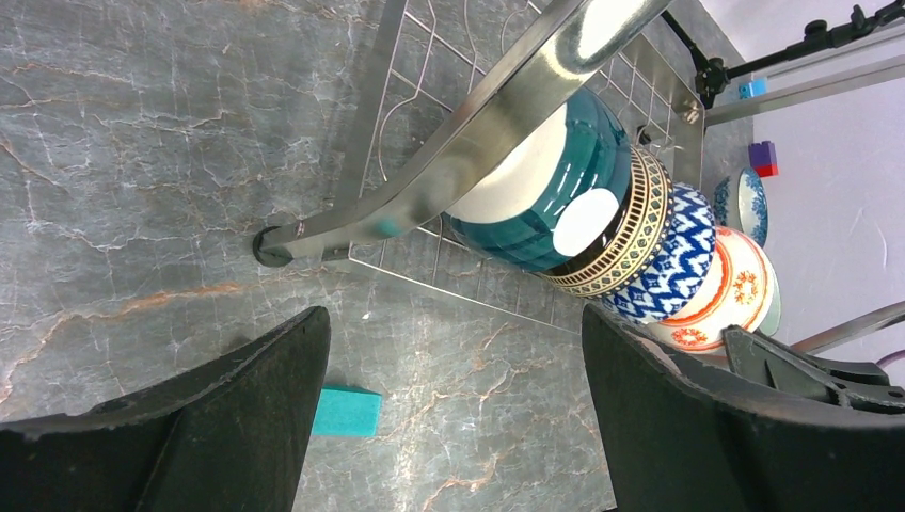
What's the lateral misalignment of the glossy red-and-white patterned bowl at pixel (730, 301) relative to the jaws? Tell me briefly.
Looks like 20.8 cm to the right.
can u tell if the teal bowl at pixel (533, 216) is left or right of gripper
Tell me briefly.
right
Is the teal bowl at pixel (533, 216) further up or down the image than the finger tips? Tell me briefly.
In the image, the teal bowl at pixel (533, 216) appears further up.
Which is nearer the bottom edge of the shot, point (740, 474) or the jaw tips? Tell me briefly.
Point (740, 474) is nearer the bottom of the shot than the jaw tips.
